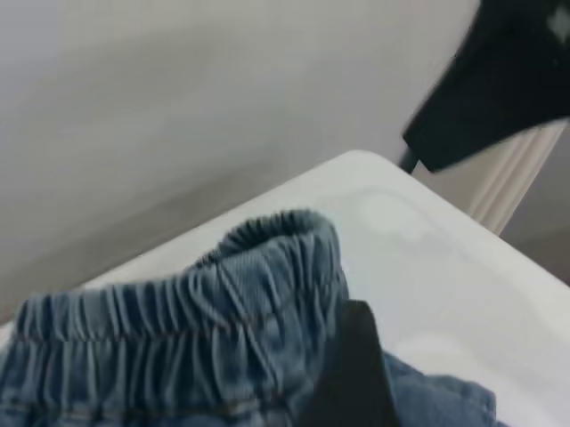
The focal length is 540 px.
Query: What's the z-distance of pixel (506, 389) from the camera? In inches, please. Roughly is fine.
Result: In camera coordinates, pixel (506, 389) has a depth of 13 inches.
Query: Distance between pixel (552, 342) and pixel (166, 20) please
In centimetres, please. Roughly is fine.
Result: Straight-line distance, pixel (552, 342) to pixel (166, 20): 34 centimetres.
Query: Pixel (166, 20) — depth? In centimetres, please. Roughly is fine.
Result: In this image, the depth of pixel (166, 20) is roughly 38 centimetres.
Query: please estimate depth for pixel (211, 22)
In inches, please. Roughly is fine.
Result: The camera sees pixel (211, 22) at a depth of 16 inches.
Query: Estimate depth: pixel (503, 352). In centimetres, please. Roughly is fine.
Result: Pixel (503, 352) is at a depth of 36 centimetres.
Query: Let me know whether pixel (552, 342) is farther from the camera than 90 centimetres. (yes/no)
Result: no
